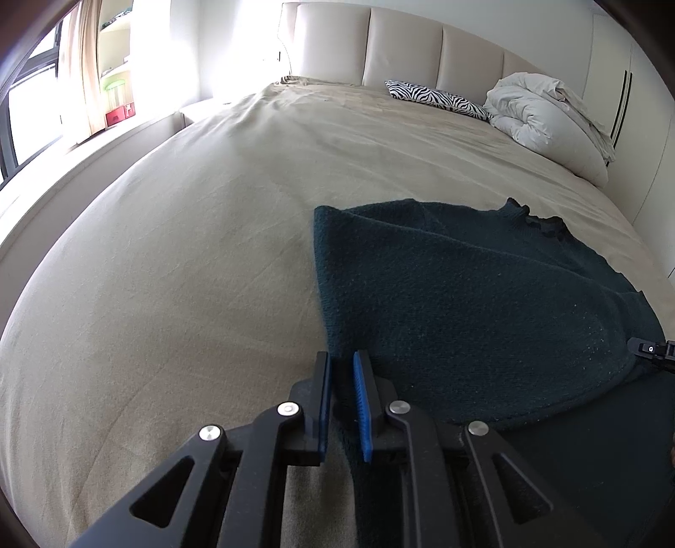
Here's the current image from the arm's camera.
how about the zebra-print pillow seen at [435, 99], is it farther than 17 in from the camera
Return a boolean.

true

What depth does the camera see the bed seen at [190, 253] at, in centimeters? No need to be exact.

Approximately 15 cm.

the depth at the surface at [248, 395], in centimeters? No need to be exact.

10 cm, roughly.

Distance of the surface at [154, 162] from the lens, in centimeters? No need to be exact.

The surface at [154, 162] sits about 26 cm away.

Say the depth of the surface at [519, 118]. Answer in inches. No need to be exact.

Maybe 30 in.

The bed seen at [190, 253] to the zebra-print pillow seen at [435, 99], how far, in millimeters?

Estimated: 1414 mm.

